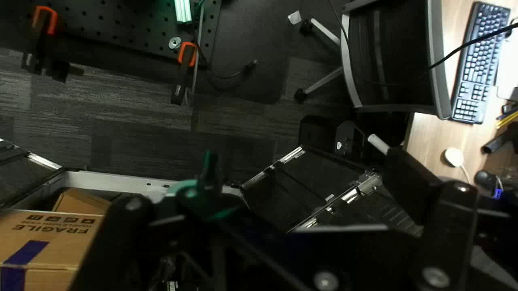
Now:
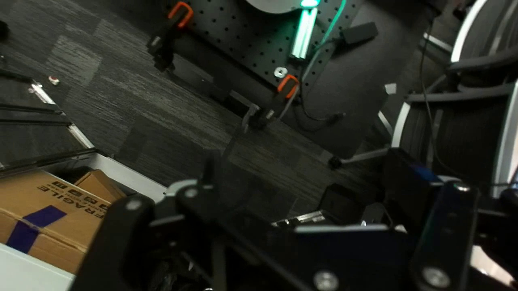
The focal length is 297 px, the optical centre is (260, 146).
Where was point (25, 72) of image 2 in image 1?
out of view
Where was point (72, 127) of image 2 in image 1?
[31, 156]
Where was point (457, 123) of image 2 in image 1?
[393, 20]
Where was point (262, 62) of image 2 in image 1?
[153, 39]
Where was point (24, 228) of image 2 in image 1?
[9, 271]
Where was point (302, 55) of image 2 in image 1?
[189, 18]
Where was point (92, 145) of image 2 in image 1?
[59, 166]
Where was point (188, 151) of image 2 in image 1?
[156, 136]
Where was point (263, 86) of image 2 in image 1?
[165, 63]
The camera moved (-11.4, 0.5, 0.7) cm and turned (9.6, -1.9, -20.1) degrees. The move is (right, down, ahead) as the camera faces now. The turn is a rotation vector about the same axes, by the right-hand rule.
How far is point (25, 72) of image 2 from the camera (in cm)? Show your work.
In image 1: out of view, so can't triangulate
Depth by eye: about 153.0 cm
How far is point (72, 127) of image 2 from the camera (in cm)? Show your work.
In image 1: (31, 156)
Lens distortion: small
With the camera's turn undone = (31, 156) rotated by (-9.6, 1.9, 20.1) degrees = (48, 128)
Shift in x = 48 - 72 = -24 px
Pixels from centre = 48 - 260 = -212 px
Depth = (focal length * move right - pixels from centre * move ahead) / shift = (297 * (-11.4) - (-212) * 0.7) / (-24) = (-3385.8 - (-148.4)) / (-24) = -3237.4 / (-24) = 134.9 cm
